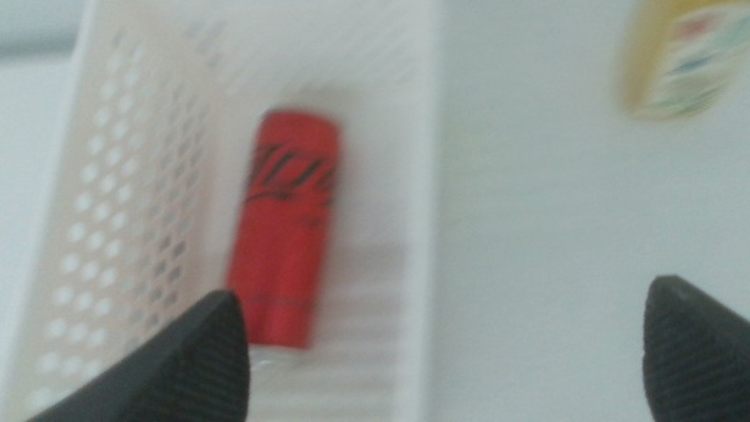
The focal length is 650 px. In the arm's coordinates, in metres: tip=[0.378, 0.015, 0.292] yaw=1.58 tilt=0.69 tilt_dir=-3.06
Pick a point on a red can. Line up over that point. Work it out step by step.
Red can: at (284, 229)
Spot straight below the gripper: (474, 367)
Error right in the image ≈ -0.099 m
Error up in the image ≈ 0.074 m
Image right, in the arm's axes = (cos(yaw), sin(yaw)) = (cos(1.58), sin(1.58)) = (-0.009, 1.000)
Image up, in the arm's axes = (-sin(yaw), cos(yaw)) = (-1.000, -0.009)
Move = error right · image right + error up · image up = -0.099 · (-0.009, 1.000) + 0.074 · (-1.000, -0.009) = (-0.073, -0.100) m
Goal = tip + move = (0.378, 0.015) + (-0.073, -0.100) = (0.305, -0.085) m
Distance to move = √((-0.073)² + (-0.100)²) = 0.124 m
Lined up before the move (within 0.02 m)? 0.124 ≥ 0.02, so no
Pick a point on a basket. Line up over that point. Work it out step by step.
Basket: at (239, 28)
Spot straight below the gripper: (474, 367)
Error right in the image ≈ -0.127 m
Error up in the image ≈ 0.195 m
Image right, in the arm's axes = (cos(yaw), sin(yaw)) = (cos(1.58), sin(1.58)) = (-0.009, 1.000)
Image up, in the arm's axes = (-sin(yaw), cos(yaw)) = (-1.000, -0.009)
Move = error right · image right + error up · image up = -0.127 · (-0.009, 1.000) + 0.195 · (-1.000, -0.009) = (-0.194, -0.129) m
Goal = tip + move = (0.378, 0.015) + (-0.194, -0.129) = (0.184, -0.114) m
Distance to move = √((-0.194)² + (-0.129)²) = 0.233 m
Lined up before the move (within 0.02 m)? 0.233 ≥ 0.02, so no
